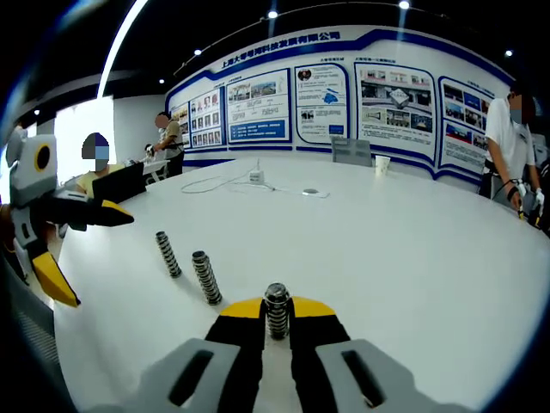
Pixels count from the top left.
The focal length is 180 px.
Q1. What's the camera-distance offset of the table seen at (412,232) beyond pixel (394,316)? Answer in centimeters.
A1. 13.3

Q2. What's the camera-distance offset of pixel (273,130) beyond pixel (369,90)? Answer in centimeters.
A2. 84.6

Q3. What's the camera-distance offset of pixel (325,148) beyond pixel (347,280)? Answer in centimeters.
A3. 188.4

